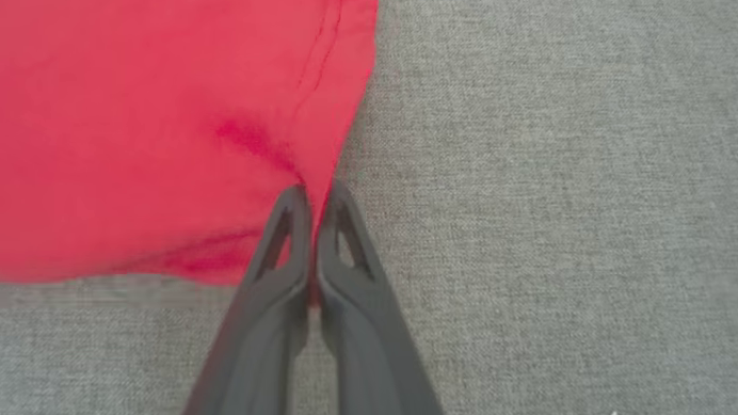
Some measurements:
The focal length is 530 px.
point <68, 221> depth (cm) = 15
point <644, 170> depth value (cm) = 17
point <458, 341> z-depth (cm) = 15
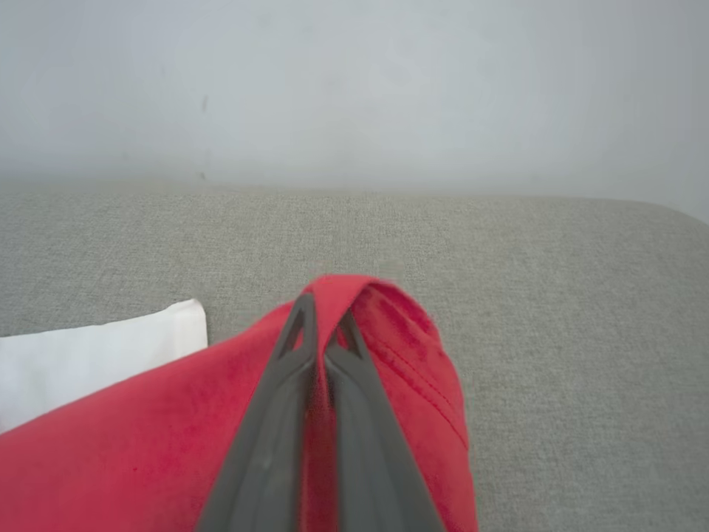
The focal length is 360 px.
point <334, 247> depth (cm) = 26
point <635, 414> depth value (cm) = 19
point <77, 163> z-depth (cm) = 45
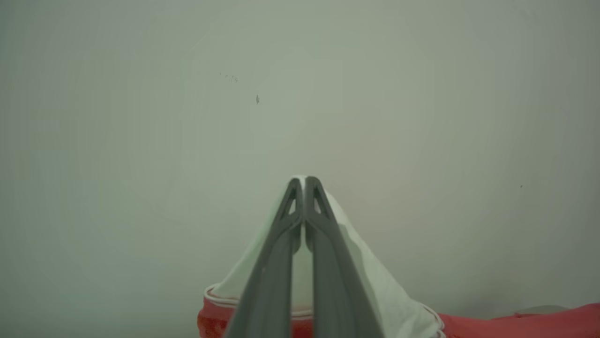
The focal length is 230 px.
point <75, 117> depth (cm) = 25
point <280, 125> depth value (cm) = 31
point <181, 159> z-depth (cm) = 29
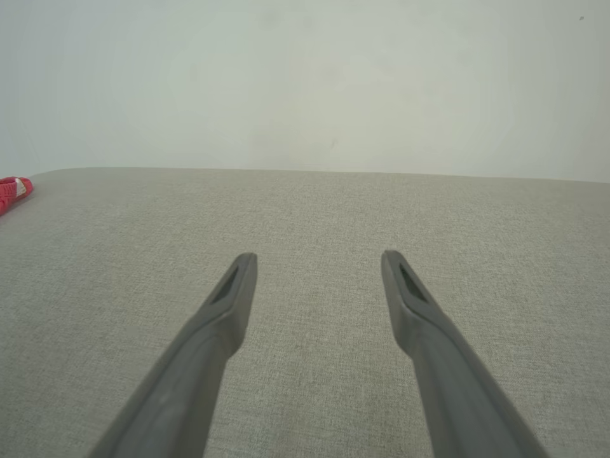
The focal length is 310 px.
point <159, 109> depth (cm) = 70
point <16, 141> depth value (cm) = 84
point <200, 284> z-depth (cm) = 26
